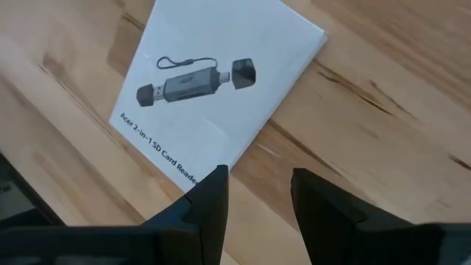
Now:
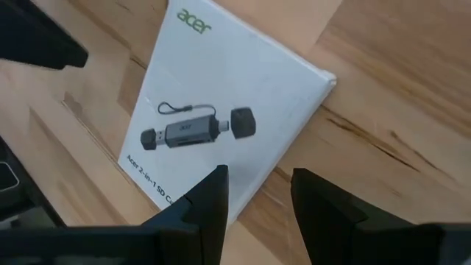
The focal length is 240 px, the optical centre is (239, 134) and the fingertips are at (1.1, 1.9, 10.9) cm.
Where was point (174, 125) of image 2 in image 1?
[174, 79]
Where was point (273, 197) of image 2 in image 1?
[265, 147]
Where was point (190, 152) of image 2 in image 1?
[189, 105]
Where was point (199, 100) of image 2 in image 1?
[199, 53]
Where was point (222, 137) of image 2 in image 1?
[222, 88]
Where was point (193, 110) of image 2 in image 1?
[194, 64]
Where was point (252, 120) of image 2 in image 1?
[252, 70]
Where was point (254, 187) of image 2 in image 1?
[248, 140]
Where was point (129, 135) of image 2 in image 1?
[124, 92]
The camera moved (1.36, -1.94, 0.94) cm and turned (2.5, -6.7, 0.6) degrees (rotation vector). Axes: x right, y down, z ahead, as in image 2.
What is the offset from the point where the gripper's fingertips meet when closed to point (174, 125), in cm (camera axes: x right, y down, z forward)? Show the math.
In image 1: (174, 79)
Lens distortion: small
Without the rotation = (174, 79) rotated by (-2.5, 6.7, -0.6) degrees = (203, 92)
Shift in y = 92 - 125 = -33 px
Pixels from centre = 92 - 134 = -42 px
Depth = (focal length * move down - pixels from centre * move ahead) / shift = (240 * (-1.94) - (-42) * 0.94) / (-33) = (-465.6 - (-39.48)) / (-33) = -426.12 / (-33) = 12.9 cm
Right of the camera = (x - centre x) * depth / focal length = (174 - 239) * 12.9 / 240 = -3.5 cm
Down from the camera = (y - centre y) * depth / focal length = (125 - 134) * 12.9 / 240 = -0.5 cm
From the fingertips = (right, down, depth) - fingertips = (-3.5, -0.5, 12.9) - (1.1, 1.9, 10.9) = (-4.6, -2.4, 2.0) cm
Between the fingers? no
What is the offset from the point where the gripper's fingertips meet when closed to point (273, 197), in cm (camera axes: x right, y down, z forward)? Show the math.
In image 1: (265, 147)
Lens distortion: small
Without the rotation = (265, 147) rotated by (-2.5, 6.7, -0.6) degrees = (294, 157)
Shift in y = 157 - 197 = -40 px
Pixels from centre = 157 - 134 = 23 px
Depth = (focal length * move down - pixels from centre * move ahead) / shift = (240 * (-1.94) - 23 * 0.94) / (-40) = (-465.6 - 21.62) / (-40) = -487.22 / (-40) = 12.2 cm
Right of the camera = (x - centre x) * depth / focal length = (273 - 239) * 12.2 / 240 = 1.7 cm
Down from the camera = (y - centre y) * depth / focal length = (197 - 134) * 12.2 / 240 = 3.2 cm
From the fingertips = (right, down, depth) - fingertips = (1.7, 3.2, 12.2) - (1.1, 1.9, 10.9) = (0.6, 1.3, 1.3) cm
Between the fingers? maybe
